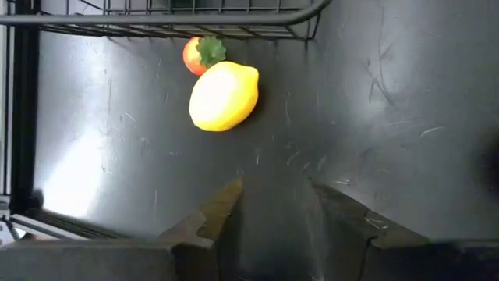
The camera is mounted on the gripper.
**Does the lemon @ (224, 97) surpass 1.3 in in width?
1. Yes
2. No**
1

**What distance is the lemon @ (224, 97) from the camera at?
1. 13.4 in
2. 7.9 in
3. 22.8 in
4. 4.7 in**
2

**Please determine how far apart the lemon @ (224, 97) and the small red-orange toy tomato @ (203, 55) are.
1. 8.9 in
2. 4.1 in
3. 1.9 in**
3

